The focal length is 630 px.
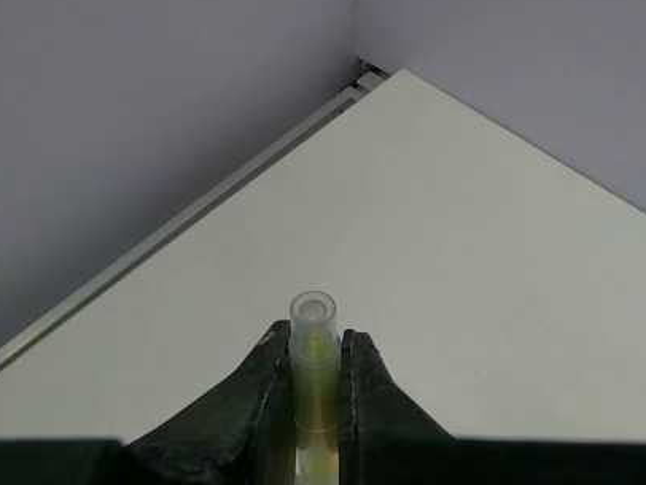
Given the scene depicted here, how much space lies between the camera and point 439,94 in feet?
1.855

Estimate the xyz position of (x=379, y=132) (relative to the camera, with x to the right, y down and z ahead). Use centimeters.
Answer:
(4.8, -9.3, 53.5)

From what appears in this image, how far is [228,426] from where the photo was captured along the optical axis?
0.282 ft

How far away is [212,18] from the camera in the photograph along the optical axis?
45.1cm

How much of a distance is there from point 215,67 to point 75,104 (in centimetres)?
11.8

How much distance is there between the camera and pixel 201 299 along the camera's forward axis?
43.5 cm

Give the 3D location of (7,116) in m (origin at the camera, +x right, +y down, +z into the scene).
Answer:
(-0.182, -0.072, 0.370)

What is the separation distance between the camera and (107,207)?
1.541ft

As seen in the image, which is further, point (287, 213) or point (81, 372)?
point (287, 213)

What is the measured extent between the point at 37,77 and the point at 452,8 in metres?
0.317

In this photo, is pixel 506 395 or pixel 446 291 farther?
pixel 446 291

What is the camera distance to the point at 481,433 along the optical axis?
1.247ft

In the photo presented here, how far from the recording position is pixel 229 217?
0.479 metres

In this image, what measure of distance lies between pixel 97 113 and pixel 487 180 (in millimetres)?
296

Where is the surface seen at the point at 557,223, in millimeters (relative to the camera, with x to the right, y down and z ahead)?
(183, -15, 480)

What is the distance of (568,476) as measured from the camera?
3.2 cm

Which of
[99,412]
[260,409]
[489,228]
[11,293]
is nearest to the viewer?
[260,409]

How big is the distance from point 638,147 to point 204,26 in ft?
1.083

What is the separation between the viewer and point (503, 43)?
1.618ft

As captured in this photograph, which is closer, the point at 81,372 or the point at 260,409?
the point at 260,409

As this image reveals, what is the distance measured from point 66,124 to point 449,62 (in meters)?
0.317

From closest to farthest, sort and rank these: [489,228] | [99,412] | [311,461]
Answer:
[311,461] → [99,412] → [489,228]

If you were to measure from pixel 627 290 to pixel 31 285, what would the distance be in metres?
0.430
